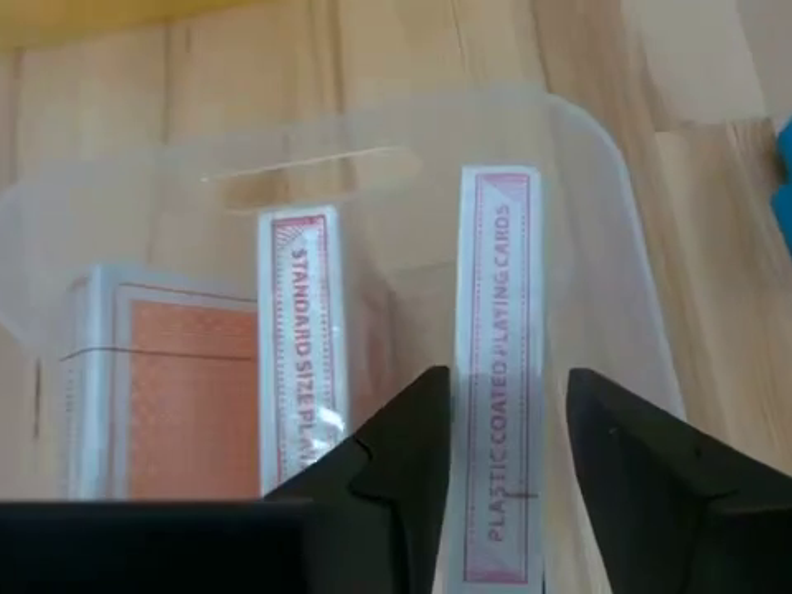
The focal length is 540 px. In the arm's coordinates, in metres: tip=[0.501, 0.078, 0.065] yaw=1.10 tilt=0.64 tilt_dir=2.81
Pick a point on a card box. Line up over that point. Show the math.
Card box: pixel (499, 332)
Where the gripper would land: (514, 395)
Error right in the image ≈ -0.003 m
Error up in the image ≈ 0.013 m
Image right, in the arm's axes = (cos(yaw), sin(yaw)) = (cos(1.10), sin(1.10)) = (0.454, 0.891)
Image up, in the arm's axes = (-sin(yaw), cos(yaw)) = (-0.891, 0.454)
Move = error right * image right + error up * image up = -0.003 * (0.454, 0.891) + 0.013 * (-0.891, 0.454) = (-0.013, 0.003) m
New position = tip + move = (0.501, 0.078) + (-0.013, 0.003) = (0.488, 0.081) m
Distance to move = sqrt((-0.013)^2 + 0.003^2) = 0.013 m
Lined up before moving (within 0.02 m)? 0.013 < 0.02, so yes
